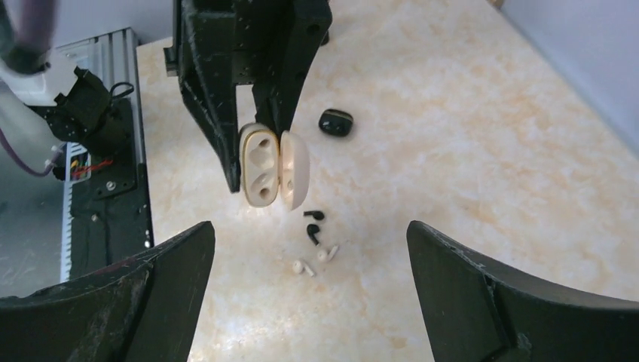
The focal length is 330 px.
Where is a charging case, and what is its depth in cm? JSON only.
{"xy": [273, 161], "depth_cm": 20.5}
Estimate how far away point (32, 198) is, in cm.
51.7
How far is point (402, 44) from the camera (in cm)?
60.9
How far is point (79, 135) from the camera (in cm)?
46.0
